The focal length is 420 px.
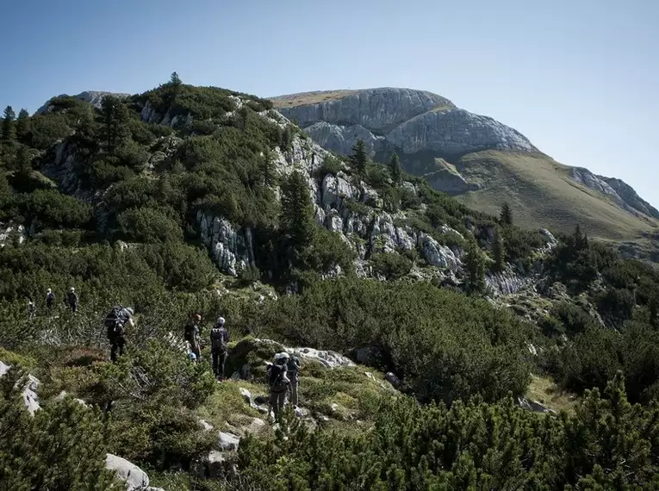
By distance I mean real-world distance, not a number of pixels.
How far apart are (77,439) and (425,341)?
587 inches

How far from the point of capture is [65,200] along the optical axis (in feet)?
122

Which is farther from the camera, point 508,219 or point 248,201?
point 508,219

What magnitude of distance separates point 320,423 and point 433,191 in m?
62.0

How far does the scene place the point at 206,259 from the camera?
34812 millimetres

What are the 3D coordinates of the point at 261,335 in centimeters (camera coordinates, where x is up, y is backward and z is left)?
(-442, -2045, 334)

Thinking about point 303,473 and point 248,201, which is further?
point 248,201

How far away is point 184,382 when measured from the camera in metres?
9.49

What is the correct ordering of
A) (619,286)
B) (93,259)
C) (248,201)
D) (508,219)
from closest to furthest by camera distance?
(93,259)
(248,201)
(619,286)
(508,219)

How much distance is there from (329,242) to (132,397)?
114 feet

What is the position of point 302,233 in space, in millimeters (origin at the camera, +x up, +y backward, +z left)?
(1232, -41094, 2633)

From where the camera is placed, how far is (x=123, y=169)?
41.7 meters

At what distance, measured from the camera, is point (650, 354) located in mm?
16859

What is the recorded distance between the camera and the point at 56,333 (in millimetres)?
13633

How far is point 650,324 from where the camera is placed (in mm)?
45062

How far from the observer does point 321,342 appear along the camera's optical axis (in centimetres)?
2022

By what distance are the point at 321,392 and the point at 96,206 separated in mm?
35224

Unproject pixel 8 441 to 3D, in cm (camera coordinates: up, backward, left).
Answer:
(-218, -463, 357)

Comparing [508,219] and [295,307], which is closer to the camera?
[295,307]

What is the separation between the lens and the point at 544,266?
59094 millimetres

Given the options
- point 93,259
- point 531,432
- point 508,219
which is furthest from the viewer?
point 508,219

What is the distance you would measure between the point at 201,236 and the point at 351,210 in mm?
19720

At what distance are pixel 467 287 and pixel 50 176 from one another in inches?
1854
